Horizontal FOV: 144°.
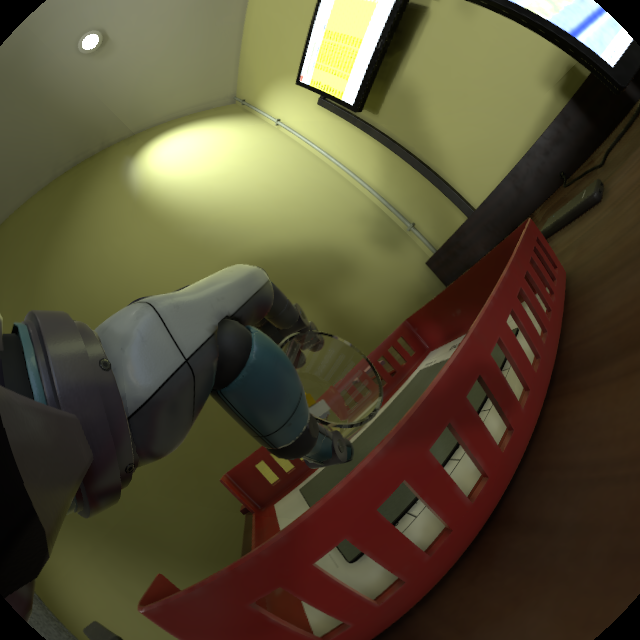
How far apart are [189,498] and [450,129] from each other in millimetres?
1456

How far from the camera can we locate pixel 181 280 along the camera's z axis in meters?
0.765

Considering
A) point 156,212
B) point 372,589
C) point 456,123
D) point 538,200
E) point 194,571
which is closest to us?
point 372,589

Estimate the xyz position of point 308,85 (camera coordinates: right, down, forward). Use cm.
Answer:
(-5.0, -101.5, 76.6)

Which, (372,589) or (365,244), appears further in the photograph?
(365,244)

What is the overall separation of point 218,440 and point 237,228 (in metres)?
0.743

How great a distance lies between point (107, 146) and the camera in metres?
0.941

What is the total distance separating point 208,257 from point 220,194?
1.138 feet

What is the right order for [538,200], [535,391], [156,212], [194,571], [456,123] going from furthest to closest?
[156,212] → [456,123] → [538,200] → [194,571] → [535,391]

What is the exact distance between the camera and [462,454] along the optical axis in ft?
0.359

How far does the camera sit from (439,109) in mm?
619

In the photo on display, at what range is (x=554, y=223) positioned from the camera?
0.797ft

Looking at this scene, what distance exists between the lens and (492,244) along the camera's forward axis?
29.35 inches

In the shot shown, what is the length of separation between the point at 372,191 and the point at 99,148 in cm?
172.9

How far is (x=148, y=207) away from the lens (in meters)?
0.844

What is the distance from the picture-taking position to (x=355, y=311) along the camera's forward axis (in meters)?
0.872

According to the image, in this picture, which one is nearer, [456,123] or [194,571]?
[194,571]

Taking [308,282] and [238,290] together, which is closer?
[238,290]

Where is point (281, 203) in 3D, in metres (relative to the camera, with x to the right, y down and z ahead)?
(-0.164, -0.496, 0.996)

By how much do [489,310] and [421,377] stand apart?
20.5 centimetres

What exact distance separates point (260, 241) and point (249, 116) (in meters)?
1.187

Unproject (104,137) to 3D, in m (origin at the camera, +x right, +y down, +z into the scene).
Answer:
(-1.349, -1.143, 0.873)

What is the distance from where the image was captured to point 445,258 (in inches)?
37.37
